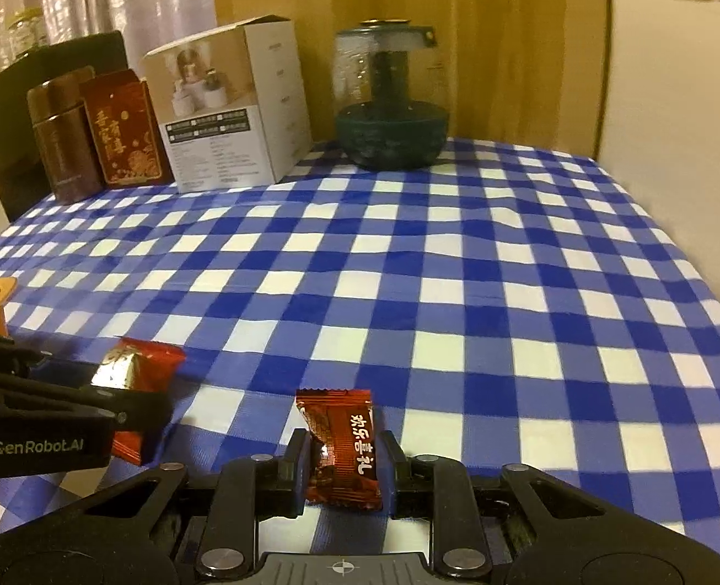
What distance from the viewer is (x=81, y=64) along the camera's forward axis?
637 mm

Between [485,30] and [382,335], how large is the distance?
16.89 inches

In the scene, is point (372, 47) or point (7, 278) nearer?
point (7, 278)

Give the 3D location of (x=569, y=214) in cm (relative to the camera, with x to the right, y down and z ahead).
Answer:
(19.6, -7.8, 34.9)

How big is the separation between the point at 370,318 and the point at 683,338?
0.21 meters

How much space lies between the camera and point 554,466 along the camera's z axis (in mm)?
156

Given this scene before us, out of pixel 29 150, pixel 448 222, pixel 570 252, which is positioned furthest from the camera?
pixel 29 150

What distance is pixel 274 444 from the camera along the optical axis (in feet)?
0.58

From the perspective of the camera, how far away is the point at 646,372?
19.2cm

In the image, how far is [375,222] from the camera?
34.3cm

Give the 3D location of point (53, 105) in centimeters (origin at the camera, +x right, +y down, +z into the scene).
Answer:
(-42.0, -28.2, 41.7)

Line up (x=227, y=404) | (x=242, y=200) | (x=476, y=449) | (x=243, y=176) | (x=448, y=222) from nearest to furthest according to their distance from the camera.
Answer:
(x=476, y=449), (x=227, y=404), (x=448, y=222), (x=242, y=200), (x=243, y=176)

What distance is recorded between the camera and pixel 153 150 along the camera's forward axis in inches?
18.26

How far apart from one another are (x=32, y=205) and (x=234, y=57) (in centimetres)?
74.3

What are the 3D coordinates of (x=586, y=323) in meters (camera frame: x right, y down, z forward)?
(0.141, 0.016, 0.229)

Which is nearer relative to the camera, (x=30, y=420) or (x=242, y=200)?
(x=30, y=420)

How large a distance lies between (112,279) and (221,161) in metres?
0.18

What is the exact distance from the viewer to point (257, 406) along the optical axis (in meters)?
0.20

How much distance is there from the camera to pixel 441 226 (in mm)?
332

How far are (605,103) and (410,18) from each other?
0.28m

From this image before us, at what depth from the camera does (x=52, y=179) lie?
1.555 feet

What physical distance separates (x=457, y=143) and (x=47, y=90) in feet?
1.89

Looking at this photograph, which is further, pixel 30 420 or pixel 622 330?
pixel 622 330
